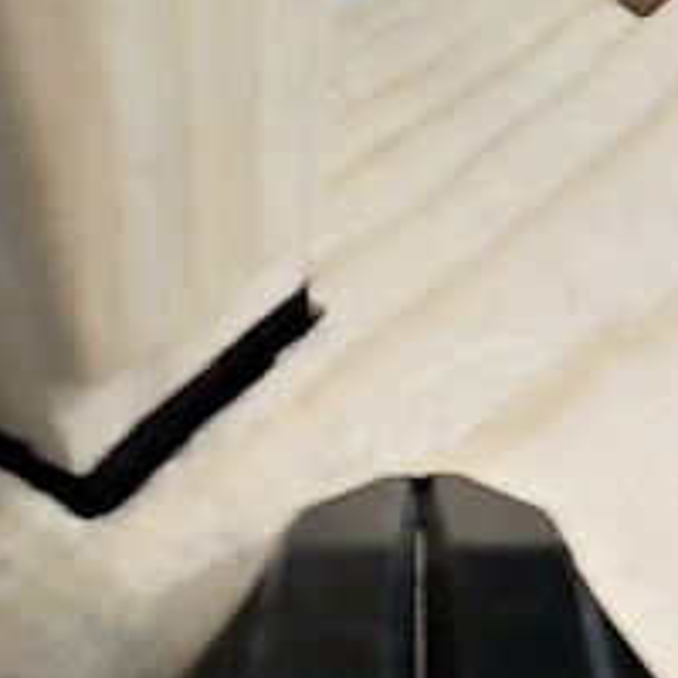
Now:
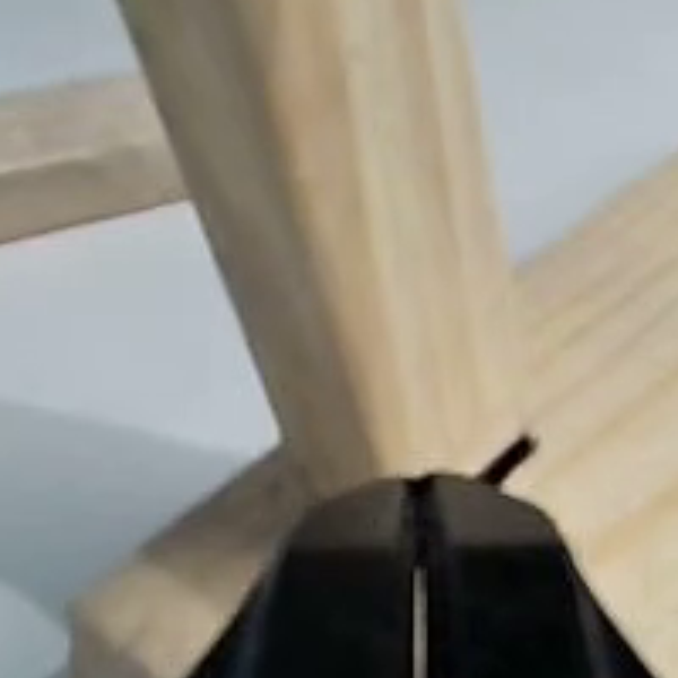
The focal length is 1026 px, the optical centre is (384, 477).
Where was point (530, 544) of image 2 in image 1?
on the gripper
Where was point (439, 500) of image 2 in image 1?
on the gripper
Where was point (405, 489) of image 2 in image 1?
on the gripper
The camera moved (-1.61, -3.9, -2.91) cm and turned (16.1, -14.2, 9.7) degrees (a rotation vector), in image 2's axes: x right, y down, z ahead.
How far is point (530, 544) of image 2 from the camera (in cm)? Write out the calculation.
Match in image 1: it moves with the camera, so can't triangulate
Depth by eye ~ 8.0 cm
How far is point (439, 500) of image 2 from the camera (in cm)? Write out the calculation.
Match in image 1: it moves with the camera, so can't triangulate
Depth by eye ~ 9.0 cm
